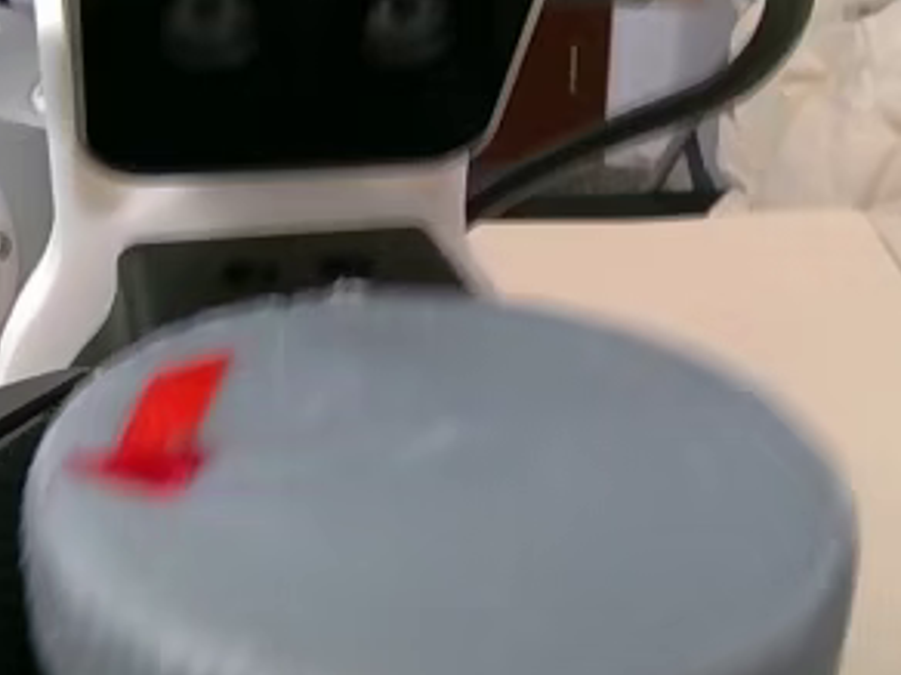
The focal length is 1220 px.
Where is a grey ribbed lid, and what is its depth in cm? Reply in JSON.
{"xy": [523, 550], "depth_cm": 6.7}
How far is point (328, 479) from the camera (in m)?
0.072
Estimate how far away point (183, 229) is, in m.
0.129
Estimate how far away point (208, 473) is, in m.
0.073
